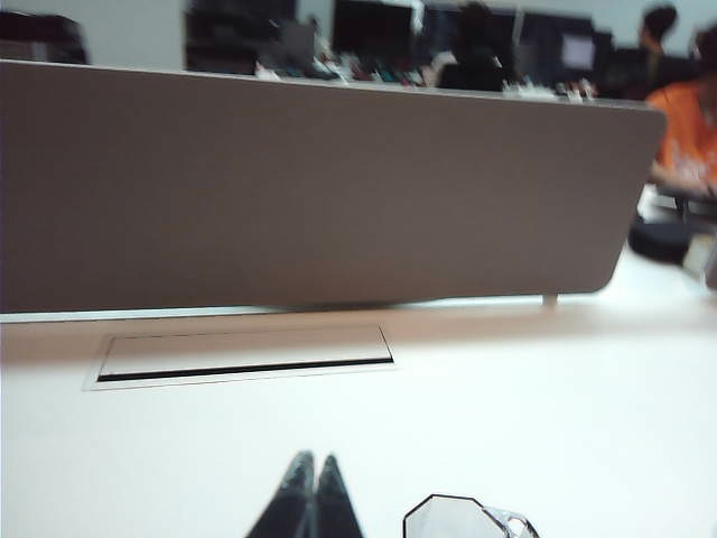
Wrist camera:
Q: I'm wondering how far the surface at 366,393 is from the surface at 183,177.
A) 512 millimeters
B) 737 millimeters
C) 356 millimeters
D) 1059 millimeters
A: C) 356 millimeters
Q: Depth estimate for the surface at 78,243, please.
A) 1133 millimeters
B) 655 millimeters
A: B) 655 millimeters
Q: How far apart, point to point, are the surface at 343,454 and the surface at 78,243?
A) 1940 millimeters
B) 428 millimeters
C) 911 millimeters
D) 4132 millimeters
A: B) 428 millimeters
